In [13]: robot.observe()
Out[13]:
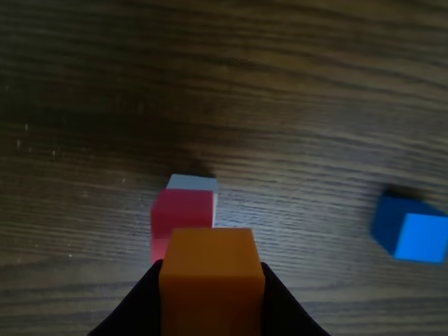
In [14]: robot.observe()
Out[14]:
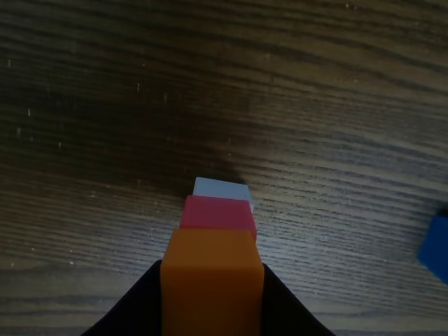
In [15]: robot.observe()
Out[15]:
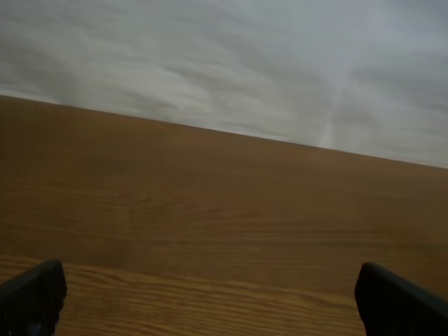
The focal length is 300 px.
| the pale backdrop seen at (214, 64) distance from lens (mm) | 577 |
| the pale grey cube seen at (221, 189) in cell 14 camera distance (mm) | 138 |
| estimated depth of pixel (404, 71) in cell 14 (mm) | 139 |
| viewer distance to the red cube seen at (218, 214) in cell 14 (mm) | 109 |
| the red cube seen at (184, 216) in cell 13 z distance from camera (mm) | 122 |
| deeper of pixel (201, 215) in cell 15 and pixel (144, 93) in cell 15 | pixel (144, 93) in cell 15 |
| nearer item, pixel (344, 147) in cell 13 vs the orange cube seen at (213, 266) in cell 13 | orange cube seen at (213, 266) in cell 13 |
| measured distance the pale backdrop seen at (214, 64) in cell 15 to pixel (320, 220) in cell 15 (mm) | 342 |
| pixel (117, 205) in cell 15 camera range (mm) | 380 |
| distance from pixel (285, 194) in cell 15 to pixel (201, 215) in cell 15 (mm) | 153 |
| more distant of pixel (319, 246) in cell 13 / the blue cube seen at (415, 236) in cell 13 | pixel (319, 246) in cell 13 |
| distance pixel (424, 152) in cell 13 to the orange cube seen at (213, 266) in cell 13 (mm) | 153 |
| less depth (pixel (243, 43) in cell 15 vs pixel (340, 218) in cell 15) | pixel (340, 218) in cell 15 |
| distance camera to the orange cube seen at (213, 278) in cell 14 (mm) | 76 |
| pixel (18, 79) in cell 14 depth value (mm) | 134 |
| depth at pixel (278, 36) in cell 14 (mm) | 133 |
